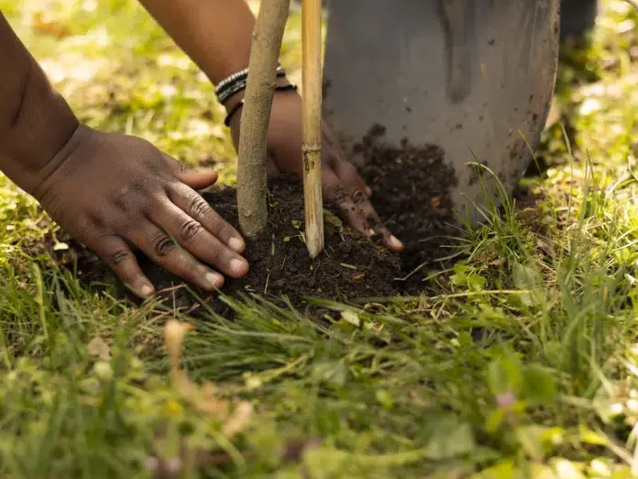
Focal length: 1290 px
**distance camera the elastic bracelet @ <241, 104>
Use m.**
1.091 metres

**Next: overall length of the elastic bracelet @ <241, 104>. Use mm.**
66 millimetres

